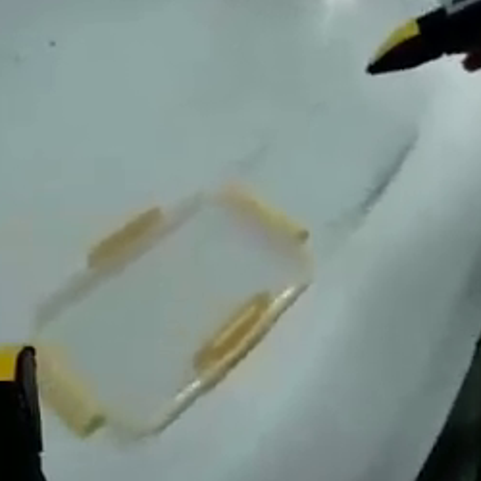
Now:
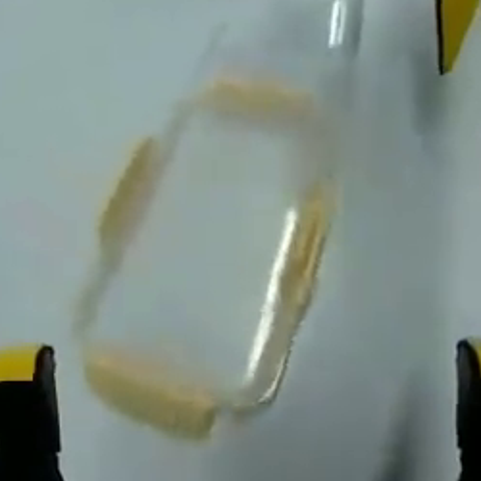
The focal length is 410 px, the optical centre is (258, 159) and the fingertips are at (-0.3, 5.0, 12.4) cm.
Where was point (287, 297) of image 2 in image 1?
[198, 370]
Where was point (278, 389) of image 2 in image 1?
[156, 431]
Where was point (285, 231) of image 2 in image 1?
[219, 324]
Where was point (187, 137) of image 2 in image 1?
[195, 220]
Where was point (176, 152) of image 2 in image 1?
[180, 227]
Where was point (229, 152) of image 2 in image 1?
[218, 247]
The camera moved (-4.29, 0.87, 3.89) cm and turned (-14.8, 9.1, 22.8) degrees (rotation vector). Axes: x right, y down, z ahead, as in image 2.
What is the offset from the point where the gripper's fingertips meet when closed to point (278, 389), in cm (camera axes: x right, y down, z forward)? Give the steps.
In image 1: (156, 431)
Lens distortion: large, but it mostly cancels out here
Without the rotation = (156, 431) rotated by (14.8, -9.1, -22.8) degrees = (188, 333)
Parallax in x = 188 - 278 = -90 px
Pixels from centre = 188 - 258 = -70 px
Depth = (focal length · move right - pixels from centre · move ahead) / parallax = (410 · (-4.29) - (-70) · 3.89) / (-90) = (-1758.9 - (-272.3)) / (-90) = -1486.6 / (-90) = 16.5 cm
Right of the camera ≈ 0.9 cm
Down from the camera ≈ 10.4 cm
From the fingertips = (right, down, depth) - fingertips = (0.9, 10.4, 16.5) - (-0.3, 5.0, 12.4) = (1.2, 5.4, 4.1) cm
Would closing now pinch that exact spot? no
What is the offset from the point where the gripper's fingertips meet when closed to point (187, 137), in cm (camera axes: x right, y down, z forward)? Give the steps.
In image 1: (195, 220)
Lens distortion: small
Without the rotation = (195, 220) rotated by (14.8, -9.1, -22.8) degrees = (137, 150)
Parallax in x = 137 - 187 = -50 px
Pixels from centre = 137 - 258 = -121 px
Depth = (focal length · move right - pixels from centre · move ahead) / parallax = (410 · (-4.29) - (-121) · 3.89) / (-50) = (-1758.9 - (-470.69)) / (-50) = -1288.21 / (-50) = 25.8 cm
Right of the camera = (x - centre x) · depth / focal length = (187 - 258) · 25.8 / 410 = -4.5 cm
Down from the camera = (y - centre y) · depth / focal length = (137 - 159) · 25.8 / 410 = -1.4 cm
From the fingertips = (right, down, depth) - fingertips = (-4.5, -1.4, 25.8) - (-0.3, 5.0, 12.4) = (-4.2, -6.4, 13.4) cm
Would closing now pinch that exact spot? no
